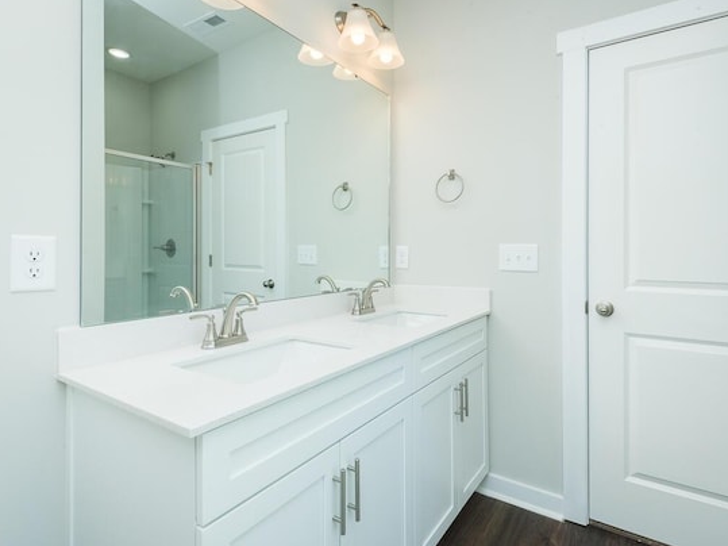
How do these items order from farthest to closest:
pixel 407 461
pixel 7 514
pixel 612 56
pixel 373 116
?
pixel 373 116 > pixel 612 56 > pixel 407 461 > pixel 7 514

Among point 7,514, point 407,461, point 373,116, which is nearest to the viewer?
point 7,514

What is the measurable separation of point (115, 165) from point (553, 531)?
201cm

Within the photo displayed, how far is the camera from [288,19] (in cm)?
159

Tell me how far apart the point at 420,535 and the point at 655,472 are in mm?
955

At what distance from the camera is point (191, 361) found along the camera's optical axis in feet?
3.54

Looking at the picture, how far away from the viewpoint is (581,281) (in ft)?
5.40

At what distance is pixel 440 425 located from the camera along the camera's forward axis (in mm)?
1479

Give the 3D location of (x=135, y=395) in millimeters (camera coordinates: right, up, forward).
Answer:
(-445, -239, 820)

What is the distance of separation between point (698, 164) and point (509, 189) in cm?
67

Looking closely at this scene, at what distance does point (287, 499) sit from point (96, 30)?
1.20 m

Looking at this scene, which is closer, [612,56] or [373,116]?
[612,56]

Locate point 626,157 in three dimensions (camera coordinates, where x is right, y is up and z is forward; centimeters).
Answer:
(102, 45, 157)

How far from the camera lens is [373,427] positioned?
44.1 inches

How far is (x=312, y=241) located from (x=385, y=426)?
0.88 metres

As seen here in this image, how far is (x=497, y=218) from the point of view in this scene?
1.85 metres

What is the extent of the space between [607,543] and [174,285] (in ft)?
5.99

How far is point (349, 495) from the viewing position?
1.03m

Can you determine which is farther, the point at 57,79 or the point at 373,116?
the point at 373,116

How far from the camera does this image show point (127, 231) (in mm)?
1129

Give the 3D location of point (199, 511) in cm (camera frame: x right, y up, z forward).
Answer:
(-27, -40, 70)

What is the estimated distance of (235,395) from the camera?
804 millimetres

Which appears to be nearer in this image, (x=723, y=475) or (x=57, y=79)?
(x=57, y=79)
